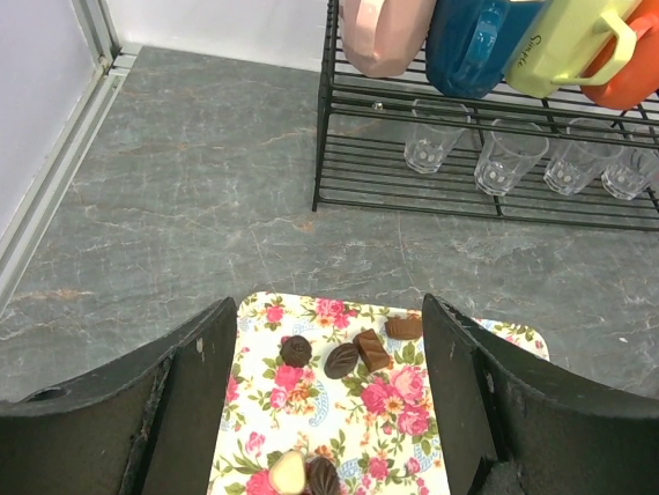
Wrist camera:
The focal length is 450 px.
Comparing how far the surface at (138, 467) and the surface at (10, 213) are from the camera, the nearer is the surface at (138, 467).
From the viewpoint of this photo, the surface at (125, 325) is 0.413 metres away.
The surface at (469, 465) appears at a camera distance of 0.098 metres.
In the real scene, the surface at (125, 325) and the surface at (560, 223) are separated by 0.483 metres, point to point.
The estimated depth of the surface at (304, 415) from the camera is 0.384 metres.
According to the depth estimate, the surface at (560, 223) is 0.529 metres from the camera.
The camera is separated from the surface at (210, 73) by 0.609 metres.
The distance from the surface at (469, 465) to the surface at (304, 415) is 0.305 metres.
